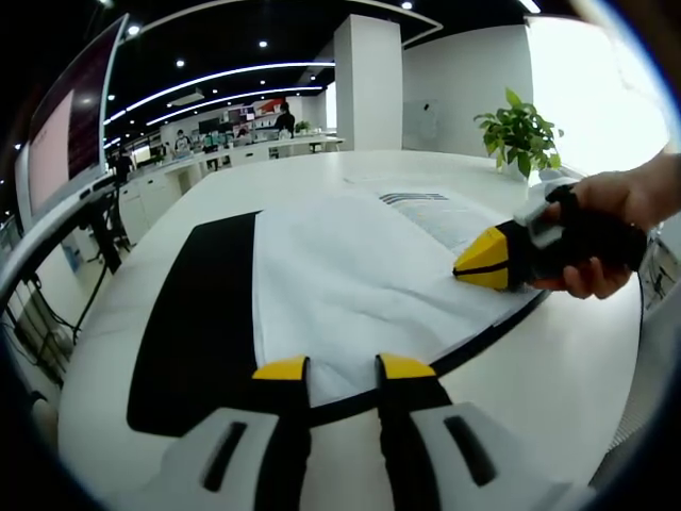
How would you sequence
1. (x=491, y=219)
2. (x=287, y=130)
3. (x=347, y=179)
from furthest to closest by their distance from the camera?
(x=287, y=130), (x=347, y=179), (x=491, y=219)

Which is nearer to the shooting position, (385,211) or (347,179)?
(385,211)

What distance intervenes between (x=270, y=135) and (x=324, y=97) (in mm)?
3606

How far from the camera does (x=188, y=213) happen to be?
0.377 m

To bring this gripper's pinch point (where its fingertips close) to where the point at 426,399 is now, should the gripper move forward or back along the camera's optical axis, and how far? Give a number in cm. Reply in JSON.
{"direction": "back", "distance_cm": 5.0}

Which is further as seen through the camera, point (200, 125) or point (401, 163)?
point (200, 125)

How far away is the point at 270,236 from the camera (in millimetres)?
260

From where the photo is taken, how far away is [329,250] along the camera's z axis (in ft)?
0.732

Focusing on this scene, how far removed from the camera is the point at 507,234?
0.440 feet

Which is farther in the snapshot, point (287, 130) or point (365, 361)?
point (287, 130)

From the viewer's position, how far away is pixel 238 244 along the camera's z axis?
25.0 cm

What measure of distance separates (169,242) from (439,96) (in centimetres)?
352.5

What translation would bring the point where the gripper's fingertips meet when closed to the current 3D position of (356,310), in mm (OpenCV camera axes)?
(6, -20, 39)

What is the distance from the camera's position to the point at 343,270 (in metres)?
0.193

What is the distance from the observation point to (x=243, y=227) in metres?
0.293

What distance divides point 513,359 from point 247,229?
32.2 cm

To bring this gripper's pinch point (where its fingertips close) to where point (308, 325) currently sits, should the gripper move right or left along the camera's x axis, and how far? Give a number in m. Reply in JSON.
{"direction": "left", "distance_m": 0.027}

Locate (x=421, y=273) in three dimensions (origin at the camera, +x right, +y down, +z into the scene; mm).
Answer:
(66, 15, 180)

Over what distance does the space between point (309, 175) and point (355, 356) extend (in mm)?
507

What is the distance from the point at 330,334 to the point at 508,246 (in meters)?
0.143

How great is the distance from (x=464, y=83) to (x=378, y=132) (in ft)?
4.771

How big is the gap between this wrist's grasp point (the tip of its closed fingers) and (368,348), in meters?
0.017

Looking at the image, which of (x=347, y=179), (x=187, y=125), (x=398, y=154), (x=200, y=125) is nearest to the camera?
(x=347, y=179)

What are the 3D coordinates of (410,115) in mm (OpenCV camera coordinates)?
(1101, -2290, 3032)

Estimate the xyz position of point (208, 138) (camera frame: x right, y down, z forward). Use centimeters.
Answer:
(-317.2, -274.5, 405.2)

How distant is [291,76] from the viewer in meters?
4.633

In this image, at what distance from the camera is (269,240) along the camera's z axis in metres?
0.252
